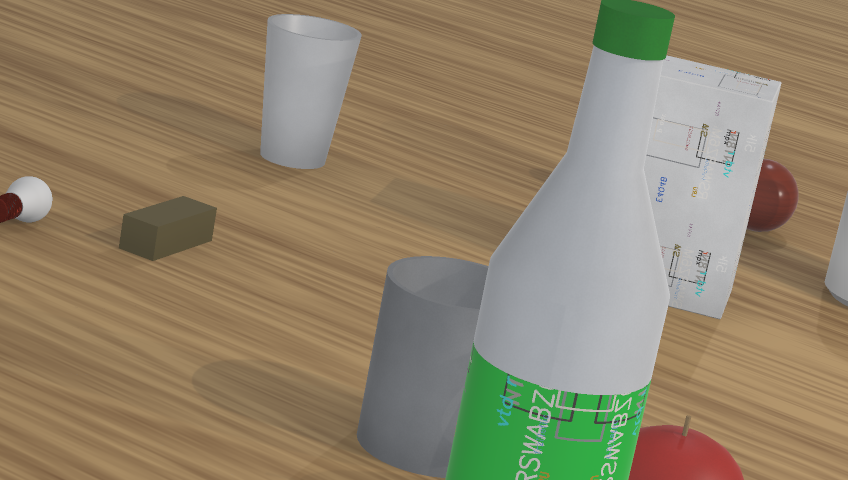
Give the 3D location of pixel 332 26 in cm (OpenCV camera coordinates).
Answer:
(-7.0, -16.2, 162.2)

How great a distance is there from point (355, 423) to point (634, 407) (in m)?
0.319

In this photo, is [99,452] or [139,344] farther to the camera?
[139,344]

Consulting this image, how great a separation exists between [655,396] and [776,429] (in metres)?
0.075

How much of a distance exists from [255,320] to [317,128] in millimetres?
332

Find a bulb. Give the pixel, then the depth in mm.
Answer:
(26, 200), 1360 mm

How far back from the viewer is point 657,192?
1433mm

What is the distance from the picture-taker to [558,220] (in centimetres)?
85.4

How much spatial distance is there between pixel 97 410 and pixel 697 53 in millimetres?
1258

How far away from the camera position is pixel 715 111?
1.409 meters

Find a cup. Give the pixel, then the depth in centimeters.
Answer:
[304,87], 157.5 centimeters

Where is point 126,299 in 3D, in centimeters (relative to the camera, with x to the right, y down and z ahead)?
(-17.9, 3.6, 128.3)

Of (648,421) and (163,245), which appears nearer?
(648,421)

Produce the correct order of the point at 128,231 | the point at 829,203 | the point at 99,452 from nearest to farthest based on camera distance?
the point at 99,452
the point at 128,231
the point at 829,203

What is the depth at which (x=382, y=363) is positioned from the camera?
1.121m

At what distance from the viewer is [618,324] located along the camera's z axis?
0.852 m

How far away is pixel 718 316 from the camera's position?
4.744 ft

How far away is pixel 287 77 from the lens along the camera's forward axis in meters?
1.575

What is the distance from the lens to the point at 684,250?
143.9 centimetres
